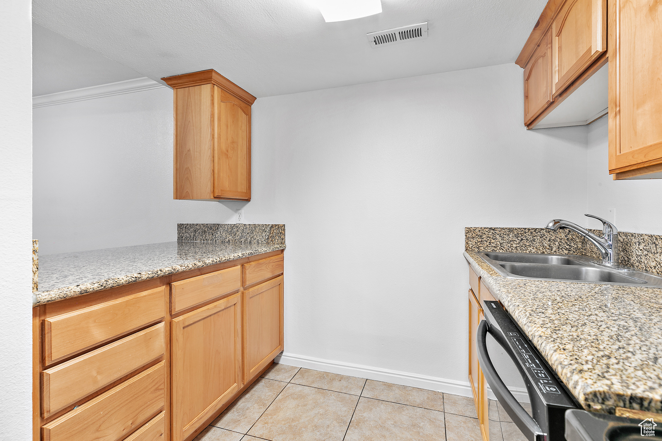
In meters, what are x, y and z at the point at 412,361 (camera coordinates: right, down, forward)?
(0.58, 0.99, 2.15)

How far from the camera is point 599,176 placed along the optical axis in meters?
1.72

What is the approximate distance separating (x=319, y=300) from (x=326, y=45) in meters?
1.75

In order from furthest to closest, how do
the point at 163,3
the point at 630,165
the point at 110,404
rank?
the point at 163,3, the point at 110,404, the point at 630,165

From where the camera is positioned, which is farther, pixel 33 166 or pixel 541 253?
pixel 33 166

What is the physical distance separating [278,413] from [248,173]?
67.1 inches

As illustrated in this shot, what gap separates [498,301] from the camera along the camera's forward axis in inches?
43.8

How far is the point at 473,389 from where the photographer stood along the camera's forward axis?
6.00 feet

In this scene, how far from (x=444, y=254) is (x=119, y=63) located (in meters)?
2.68

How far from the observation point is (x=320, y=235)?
2.37 metres

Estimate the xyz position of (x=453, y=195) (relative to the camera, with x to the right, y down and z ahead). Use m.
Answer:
(0.83, -0.17, 2.08)

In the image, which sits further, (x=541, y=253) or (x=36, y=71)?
(x=36, y=71)

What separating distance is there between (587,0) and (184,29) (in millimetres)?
1788

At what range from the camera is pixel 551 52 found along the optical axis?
4.75 feet

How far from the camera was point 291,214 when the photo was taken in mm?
2439

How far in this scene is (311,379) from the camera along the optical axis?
2.21 metres

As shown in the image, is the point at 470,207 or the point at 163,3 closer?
the point at 163,3

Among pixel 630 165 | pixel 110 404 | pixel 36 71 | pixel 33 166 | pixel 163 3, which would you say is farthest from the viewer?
pixel 33 166

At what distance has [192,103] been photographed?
6.97ft

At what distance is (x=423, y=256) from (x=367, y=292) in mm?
488

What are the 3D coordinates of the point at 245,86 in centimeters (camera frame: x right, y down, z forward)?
(-64, -102, 231)

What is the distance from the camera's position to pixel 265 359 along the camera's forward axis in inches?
85.8

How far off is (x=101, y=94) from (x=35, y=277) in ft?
8.10
